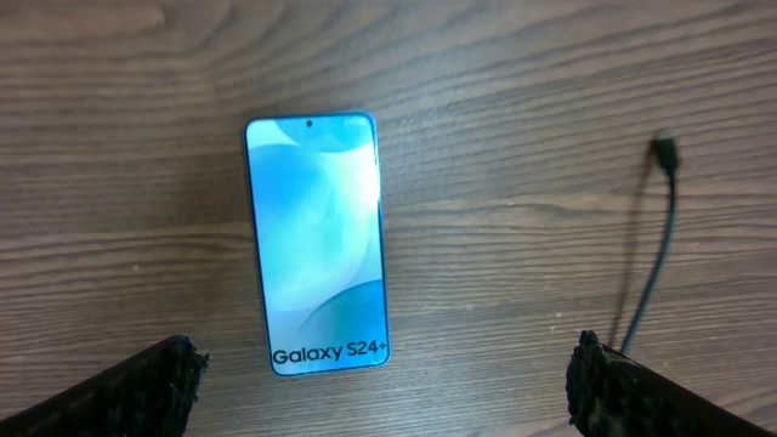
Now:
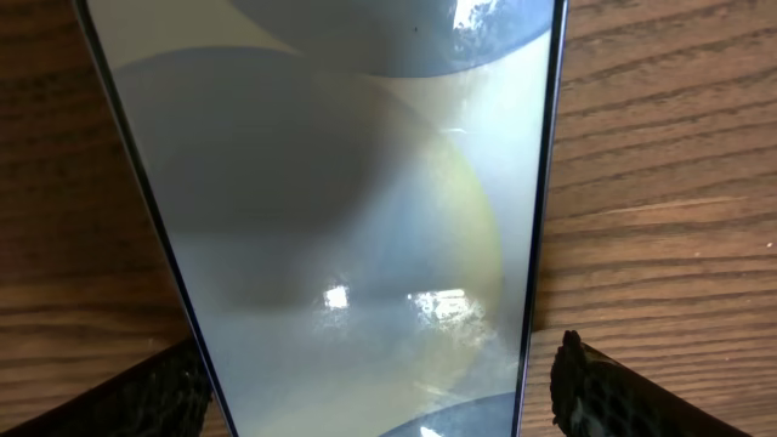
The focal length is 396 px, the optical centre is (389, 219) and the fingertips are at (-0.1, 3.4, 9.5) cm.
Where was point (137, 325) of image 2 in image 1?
[237, 245]
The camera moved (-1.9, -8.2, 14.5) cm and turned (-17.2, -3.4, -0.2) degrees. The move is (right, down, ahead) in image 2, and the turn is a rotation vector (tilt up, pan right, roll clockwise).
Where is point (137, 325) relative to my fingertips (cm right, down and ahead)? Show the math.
In image 1: (237, 245)
Lens distortion: small
Without the rotation = (237, 245) rotated by (17.2, 3.4, 0.2) degrees = (260, 125)
Disparity in y = 125 - 325 = -200 px
Pixels from centre = 125 - 219 = -94 px
Depth = (focal length · move down - pixels from centre · move ahead) / disparity = (396 · (-8.2) - (-94) · 14.5) / (-200) = (-3247.2 - (-1363)) / (-200) = -1884.2 / (-200) = 9.4 cm
Right of the camera = (x - centre x) · depth / focal length = (137 - 389) · 9.4 / 396 = -6.0 cm
Down from the camera = (y - centre y) · depth / focal length = (325 - 219) · 9.4 / 396 = 2.5 cm
From the fingertips = (right, down, depth) - fingertips = (-6.0, 2.5, 9.4) - (-0.1, 3.4, 9.5) = (-5.9, -0.9, -0.1) cm
Is that point where the fingertips would close? no
